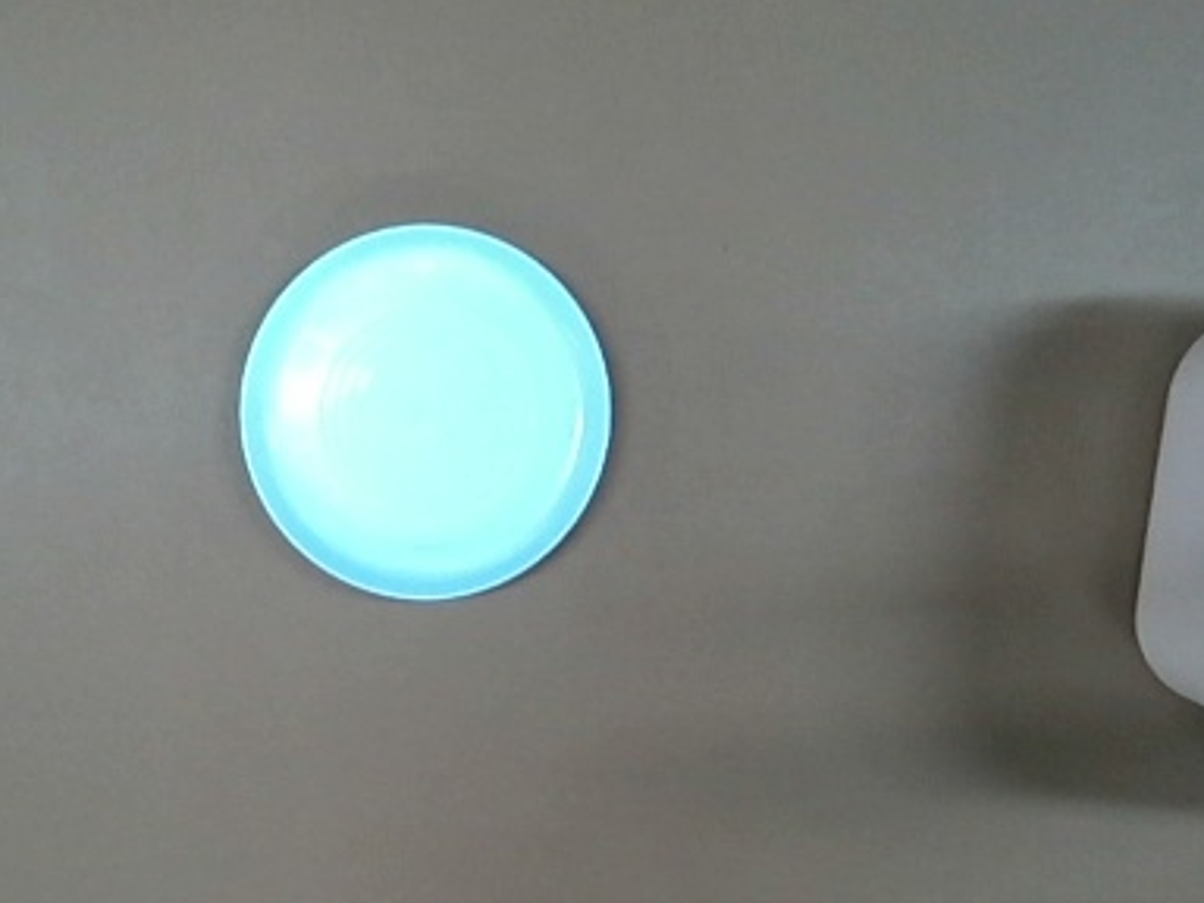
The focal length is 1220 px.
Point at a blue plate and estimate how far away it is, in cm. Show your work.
Location: (427, 396)
Edges: (426, 227), (426, 600)
Size in the image = 600 - 227 = 373 px
Real size ≈ 18.6 cm
Distance = focal length × real size / size in the image = 1220 × 18.6 / 373 = 60.8 cm
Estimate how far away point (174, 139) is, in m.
0.61
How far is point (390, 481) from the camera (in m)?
0.62
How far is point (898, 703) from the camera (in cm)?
63.4
